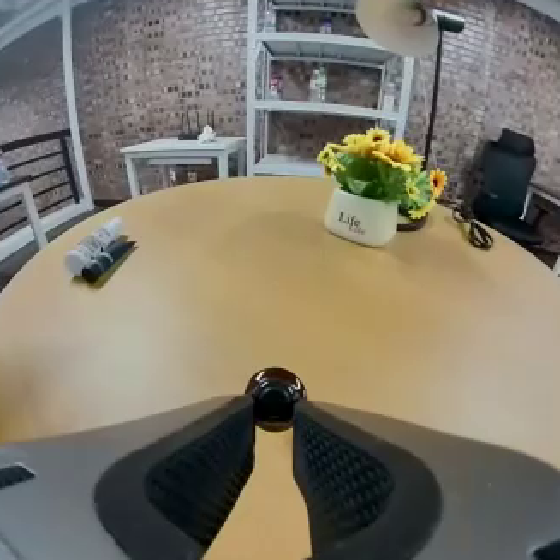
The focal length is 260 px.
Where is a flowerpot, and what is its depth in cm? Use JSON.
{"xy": [360, 220], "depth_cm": 40.8}
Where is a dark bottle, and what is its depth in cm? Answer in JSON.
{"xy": [273, 399], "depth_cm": 10.7}
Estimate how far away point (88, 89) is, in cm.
213.2
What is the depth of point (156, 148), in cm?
169.4
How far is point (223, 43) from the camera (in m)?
1.812
